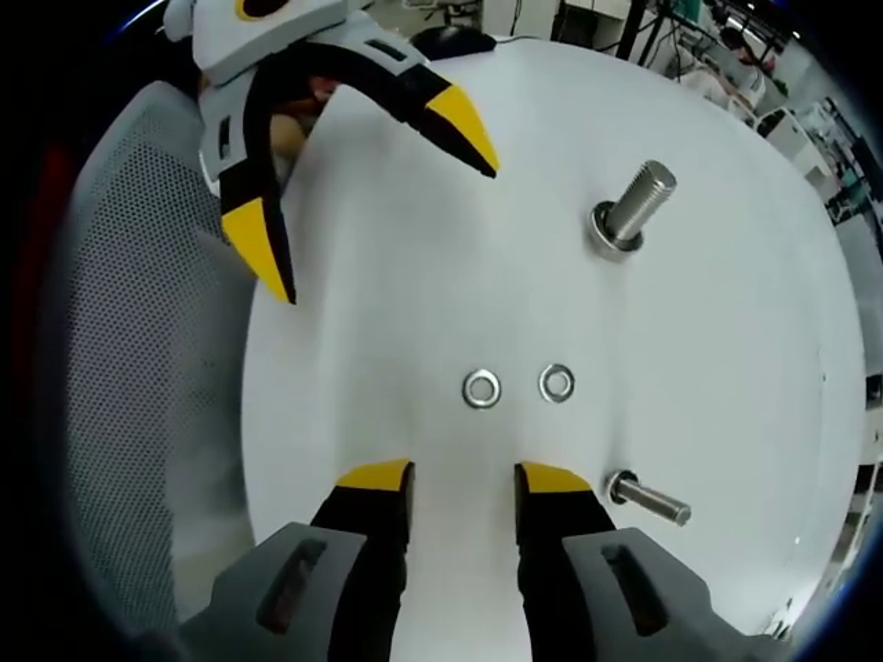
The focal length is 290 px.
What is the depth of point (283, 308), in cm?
15.5
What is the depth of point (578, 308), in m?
0.15
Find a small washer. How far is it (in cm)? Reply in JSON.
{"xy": [553, 371], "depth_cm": 14.1}
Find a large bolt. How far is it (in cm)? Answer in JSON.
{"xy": [614, 224], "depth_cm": 13.1}
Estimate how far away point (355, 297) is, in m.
0.15
